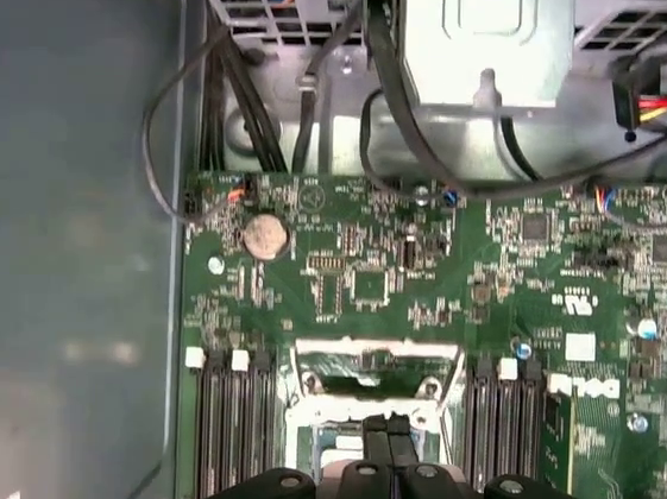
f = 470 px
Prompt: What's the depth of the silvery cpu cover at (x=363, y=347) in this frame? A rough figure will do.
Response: 22 cm

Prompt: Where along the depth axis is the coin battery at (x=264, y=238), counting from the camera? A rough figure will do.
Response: 22 cm

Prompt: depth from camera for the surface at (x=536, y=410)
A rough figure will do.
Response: 21 cm

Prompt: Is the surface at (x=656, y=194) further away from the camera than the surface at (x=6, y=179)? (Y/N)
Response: Y

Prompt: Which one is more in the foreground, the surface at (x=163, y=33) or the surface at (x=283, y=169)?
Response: The surface at (x=163, y=33)

